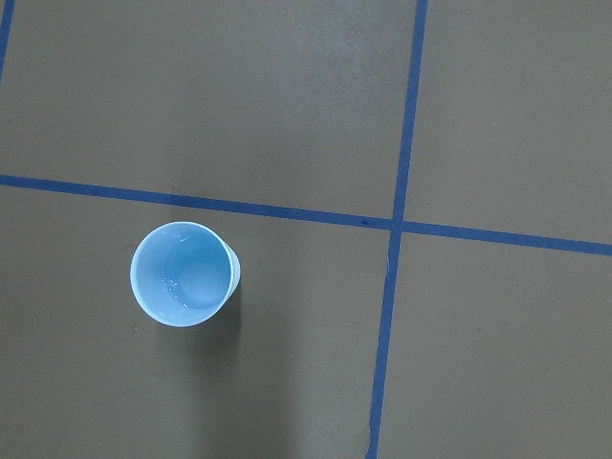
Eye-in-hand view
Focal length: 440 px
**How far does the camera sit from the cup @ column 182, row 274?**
16.0in

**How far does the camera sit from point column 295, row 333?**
16.0in

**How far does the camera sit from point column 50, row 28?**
17.0in

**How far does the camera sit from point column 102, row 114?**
16.7in

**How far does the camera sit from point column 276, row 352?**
15.9in

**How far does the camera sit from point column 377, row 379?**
15.8in

